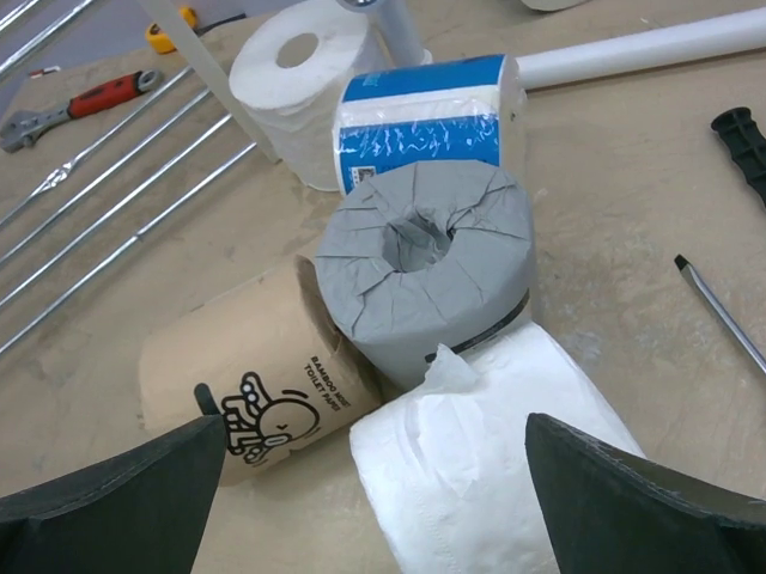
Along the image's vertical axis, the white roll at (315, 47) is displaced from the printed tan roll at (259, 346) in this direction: up.
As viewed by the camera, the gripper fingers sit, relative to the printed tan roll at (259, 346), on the right.
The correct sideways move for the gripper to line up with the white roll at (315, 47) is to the left.
